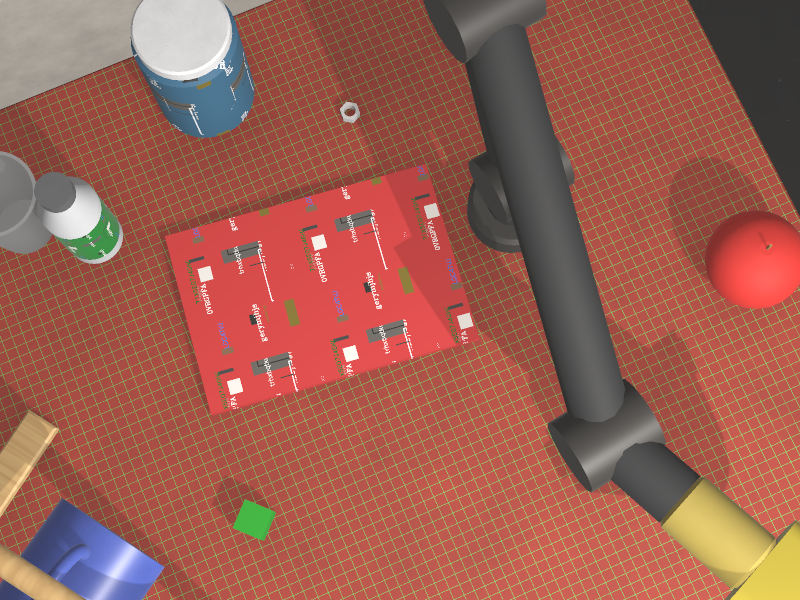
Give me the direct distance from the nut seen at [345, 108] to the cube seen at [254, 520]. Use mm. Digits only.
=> 378
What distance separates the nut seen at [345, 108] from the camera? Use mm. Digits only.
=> 1190
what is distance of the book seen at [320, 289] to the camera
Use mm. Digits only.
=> 1149
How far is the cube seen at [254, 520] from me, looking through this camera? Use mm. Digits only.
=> 1092
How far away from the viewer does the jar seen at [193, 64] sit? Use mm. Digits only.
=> 1046
